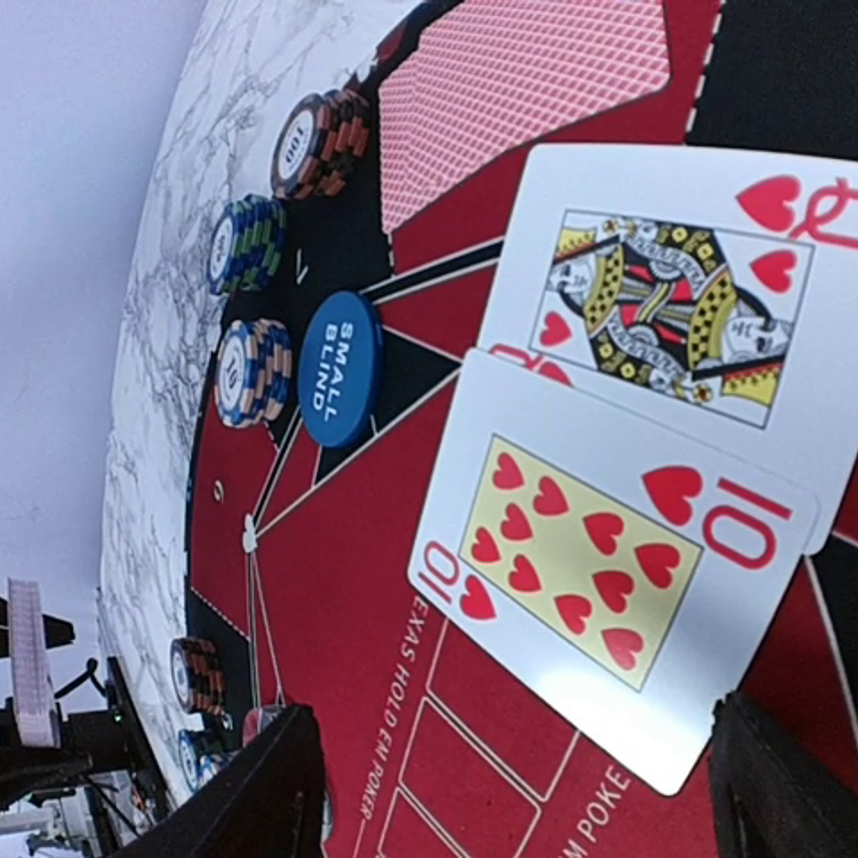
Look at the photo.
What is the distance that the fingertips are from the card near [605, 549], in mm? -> around 39 mm
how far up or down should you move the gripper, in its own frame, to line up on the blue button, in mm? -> 23 mm up
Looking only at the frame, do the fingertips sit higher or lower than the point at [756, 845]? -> higher
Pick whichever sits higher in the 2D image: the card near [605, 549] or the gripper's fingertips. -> the card near [605, 549]
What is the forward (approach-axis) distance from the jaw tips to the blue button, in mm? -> around 111 mm
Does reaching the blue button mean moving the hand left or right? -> left
